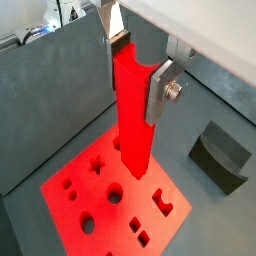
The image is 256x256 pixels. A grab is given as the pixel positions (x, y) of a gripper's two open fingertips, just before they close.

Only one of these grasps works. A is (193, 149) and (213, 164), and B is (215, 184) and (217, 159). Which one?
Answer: B

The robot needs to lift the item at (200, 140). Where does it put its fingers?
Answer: [[228, 166], [231, 195]]

